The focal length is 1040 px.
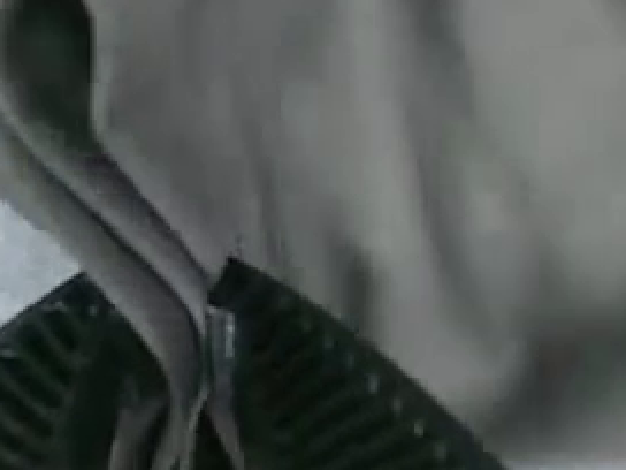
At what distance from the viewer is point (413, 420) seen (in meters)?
0.103

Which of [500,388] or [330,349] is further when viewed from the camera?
[500,388]

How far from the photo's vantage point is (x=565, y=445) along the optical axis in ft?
0.504

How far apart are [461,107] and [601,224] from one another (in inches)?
0.96

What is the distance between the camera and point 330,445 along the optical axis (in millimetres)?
100

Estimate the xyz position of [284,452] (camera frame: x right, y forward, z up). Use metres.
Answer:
(-0.003, 0.101, -0.020)

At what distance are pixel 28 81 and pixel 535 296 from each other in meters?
0.072

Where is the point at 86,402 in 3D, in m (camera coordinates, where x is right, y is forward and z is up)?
(-0.023, 0.106, -0.017)

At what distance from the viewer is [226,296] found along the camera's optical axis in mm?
125

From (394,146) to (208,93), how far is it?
0.025 m

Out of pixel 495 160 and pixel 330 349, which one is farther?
pixel 495 160

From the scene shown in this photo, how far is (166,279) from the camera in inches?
4.99

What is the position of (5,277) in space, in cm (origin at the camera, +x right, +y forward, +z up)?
(-4.6, 15.4, -0.6)

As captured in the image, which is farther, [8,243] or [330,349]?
[8,243]

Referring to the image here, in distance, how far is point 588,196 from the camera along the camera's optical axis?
0.139m

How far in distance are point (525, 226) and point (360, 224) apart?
0.86 inches

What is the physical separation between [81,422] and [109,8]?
0.048m

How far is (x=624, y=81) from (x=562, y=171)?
1.4cm

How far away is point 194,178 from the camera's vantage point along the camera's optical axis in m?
0.131

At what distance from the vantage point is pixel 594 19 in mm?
130

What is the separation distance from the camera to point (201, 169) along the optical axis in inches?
5.18
